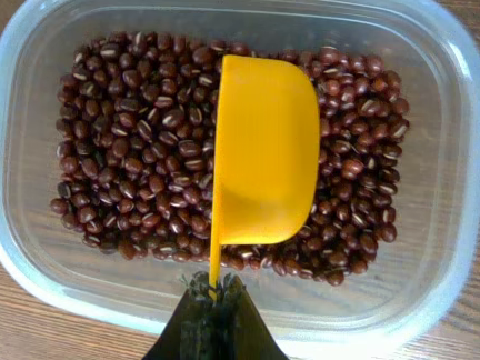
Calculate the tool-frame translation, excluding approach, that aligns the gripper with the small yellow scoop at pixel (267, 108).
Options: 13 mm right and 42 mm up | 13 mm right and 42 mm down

13 mm right and 42 mm up

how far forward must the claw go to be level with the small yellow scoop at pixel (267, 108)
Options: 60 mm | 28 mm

28 mm

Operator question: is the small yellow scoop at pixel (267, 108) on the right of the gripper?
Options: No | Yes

Yes

